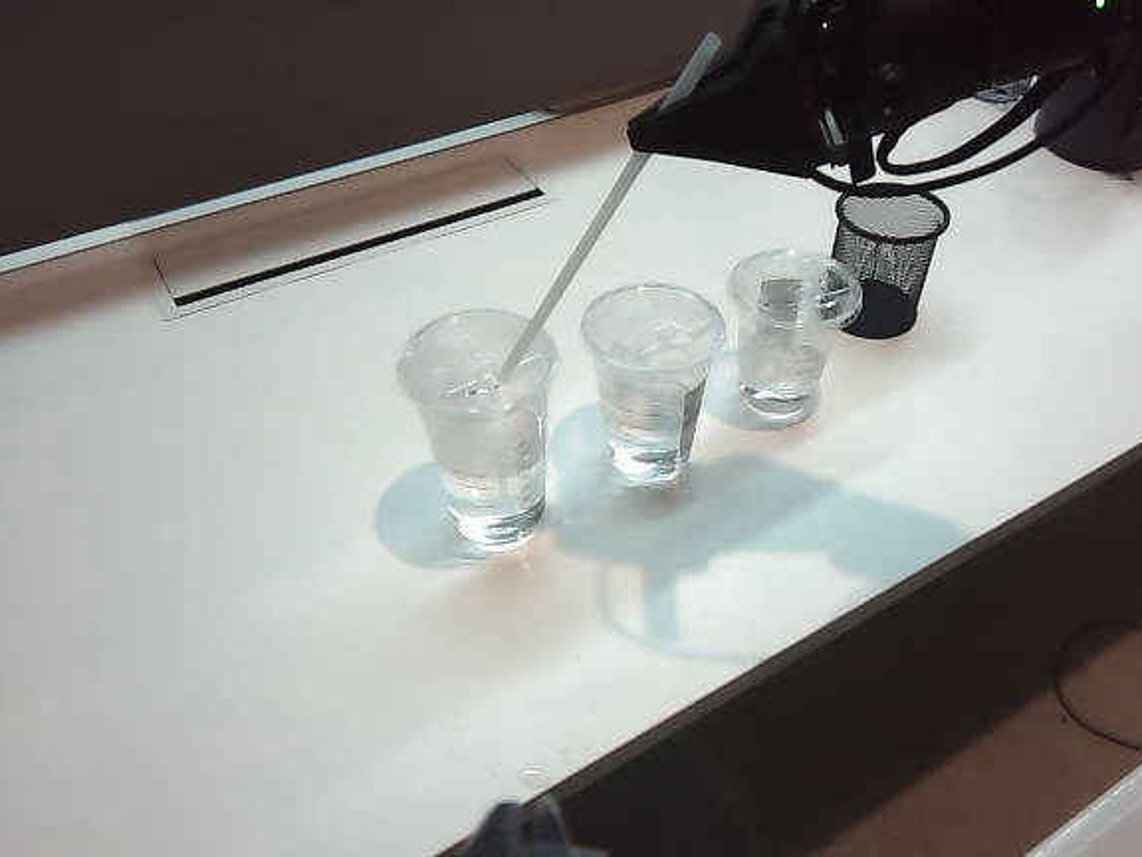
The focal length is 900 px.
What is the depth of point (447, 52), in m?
0.92
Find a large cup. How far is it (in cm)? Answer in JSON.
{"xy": [482, 419], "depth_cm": 52.1}
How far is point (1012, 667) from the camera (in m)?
1.58
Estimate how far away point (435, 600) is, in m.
0.60
